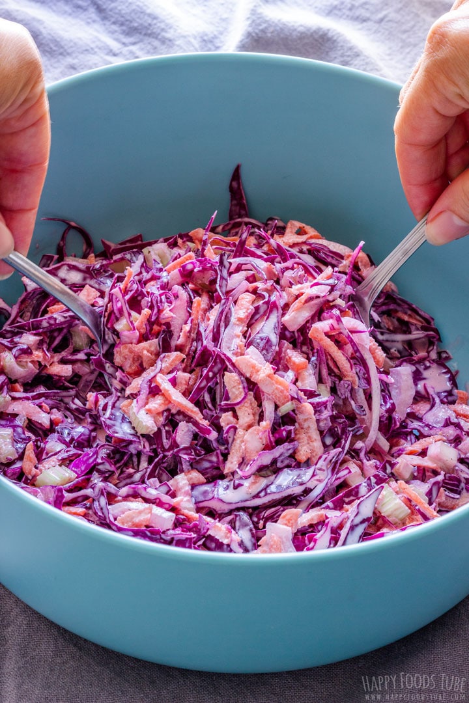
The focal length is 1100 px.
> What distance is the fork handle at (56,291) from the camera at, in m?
Roughly 0.557 meters.
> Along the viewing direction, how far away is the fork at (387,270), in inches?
Roughly 22.8 inches.
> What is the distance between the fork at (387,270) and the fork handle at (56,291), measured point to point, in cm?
Roughly 17.2 centimeters.
